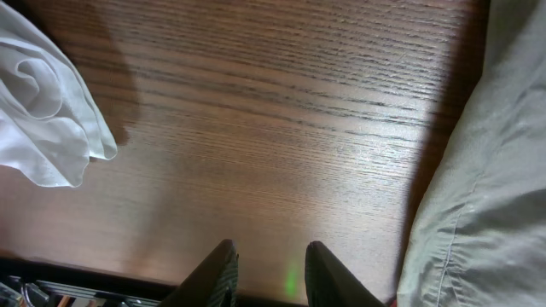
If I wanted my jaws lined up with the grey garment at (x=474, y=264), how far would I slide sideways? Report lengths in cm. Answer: right: 14.8 centimetres
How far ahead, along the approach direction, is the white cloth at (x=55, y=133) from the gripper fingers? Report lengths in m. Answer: ~0.071 metres
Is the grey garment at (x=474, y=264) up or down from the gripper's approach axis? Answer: down
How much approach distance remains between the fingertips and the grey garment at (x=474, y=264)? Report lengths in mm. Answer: ~77 millimetres
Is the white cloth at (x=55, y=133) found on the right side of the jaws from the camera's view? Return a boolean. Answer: false
